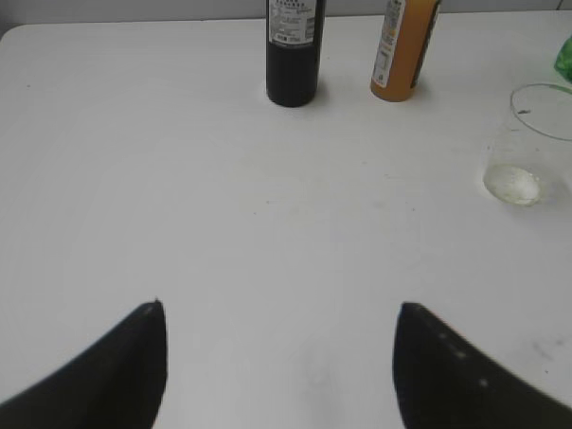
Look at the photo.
What is the two-direction offset between the gripper axis and the bottle at (408, 24), in centimetres? Answer in JSON. Use signs: + is right and down.
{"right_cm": 13.0, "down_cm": -8.6}

What forward distance along the tool axis separates the fingertips from the bottle at (408, 24), in centimetres? Answer in JSON.
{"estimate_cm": 39.5}

